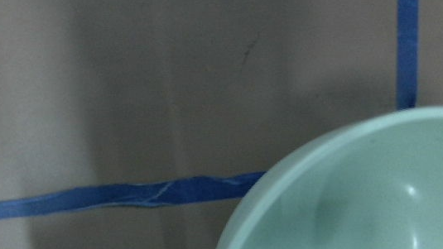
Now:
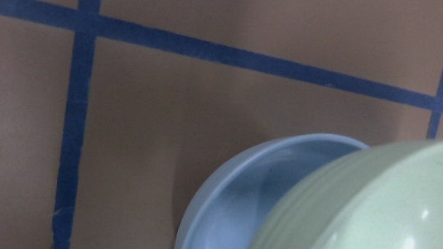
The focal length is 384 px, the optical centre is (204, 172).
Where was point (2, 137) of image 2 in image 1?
out of view
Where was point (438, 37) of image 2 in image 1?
out of view
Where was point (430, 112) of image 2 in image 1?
out of view
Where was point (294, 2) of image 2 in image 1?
out of view
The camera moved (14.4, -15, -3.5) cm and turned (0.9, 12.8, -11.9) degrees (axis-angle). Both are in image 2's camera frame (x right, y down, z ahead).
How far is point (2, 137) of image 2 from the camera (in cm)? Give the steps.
In image 1: out of view, so can't triangulate
Depth ~ 18.0 cm
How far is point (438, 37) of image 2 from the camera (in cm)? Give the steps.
In image 1: out of view, so can't triangulate
Depth ~ 25.8 cm
